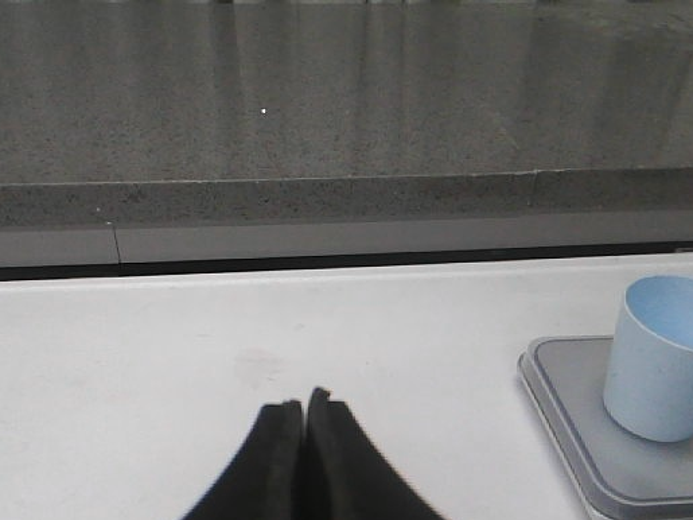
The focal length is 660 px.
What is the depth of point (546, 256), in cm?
65.3
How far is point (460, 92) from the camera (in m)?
0.741
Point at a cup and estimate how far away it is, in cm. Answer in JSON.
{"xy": [670, 357], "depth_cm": 36.5}
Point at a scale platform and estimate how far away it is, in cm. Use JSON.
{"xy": [655, 497], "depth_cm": 37.8}
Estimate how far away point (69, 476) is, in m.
0.425
